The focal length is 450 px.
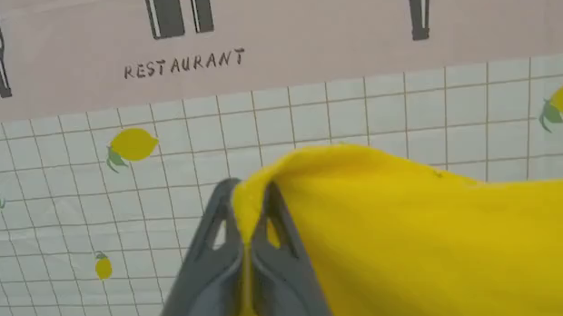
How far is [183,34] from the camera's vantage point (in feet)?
1.919

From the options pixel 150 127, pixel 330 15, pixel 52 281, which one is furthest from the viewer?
pixel 52 281

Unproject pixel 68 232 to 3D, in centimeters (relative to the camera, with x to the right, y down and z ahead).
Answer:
(-34.4, 12.1, 68.1)

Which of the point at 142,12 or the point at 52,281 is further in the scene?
the point at 52,281

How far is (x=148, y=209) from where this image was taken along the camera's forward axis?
0.661m

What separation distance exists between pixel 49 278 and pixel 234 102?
44.6cm

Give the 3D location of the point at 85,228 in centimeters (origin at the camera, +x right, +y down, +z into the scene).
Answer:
(-31.3, 11.2, 67.7)

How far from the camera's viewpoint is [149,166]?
64.1 cm

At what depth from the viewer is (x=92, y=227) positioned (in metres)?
0.676

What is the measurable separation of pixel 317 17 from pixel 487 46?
0.212 metres

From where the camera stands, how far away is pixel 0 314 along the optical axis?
739mm

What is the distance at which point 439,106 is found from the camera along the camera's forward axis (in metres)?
0.599

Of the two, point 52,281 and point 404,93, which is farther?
point 52,281

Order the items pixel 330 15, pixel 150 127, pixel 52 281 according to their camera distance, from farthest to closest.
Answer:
pixel 52 281, pixel 150 127, pixel 330 15

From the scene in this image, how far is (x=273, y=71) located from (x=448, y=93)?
0.738ft

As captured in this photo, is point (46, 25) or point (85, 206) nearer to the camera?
point (46, 25)

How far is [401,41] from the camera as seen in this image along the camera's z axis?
57.9cm

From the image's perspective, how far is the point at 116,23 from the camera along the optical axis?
0.582 m

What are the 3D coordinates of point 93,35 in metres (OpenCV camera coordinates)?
(-0.259, -0.171, 0.588)

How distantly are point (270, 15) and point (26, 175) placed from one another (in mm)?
447

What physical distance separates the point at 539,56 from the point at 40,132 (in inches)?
27.04

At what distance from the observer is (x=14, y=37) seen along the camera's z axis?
59.2 cm

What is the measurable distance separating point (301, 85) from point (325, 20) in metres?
0.088
